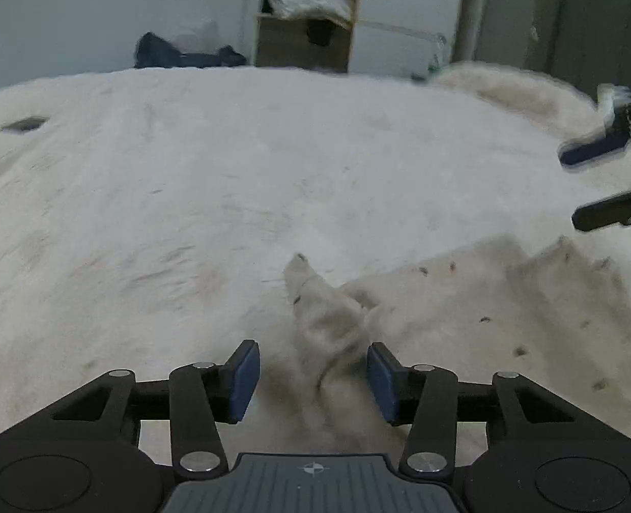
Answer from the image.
The image puts the surface at 156,400 at a depth of 0.082 m.
From the lens, the surface at 440,417 is about 0.073 m away.
The direct distance between the surface at 518,306 and the surface at 478,504 works out to 0.183 m.
Comparing the surface at 518,306 with the surface at 570,133, the nearer to the camera is the surface at 518,306.
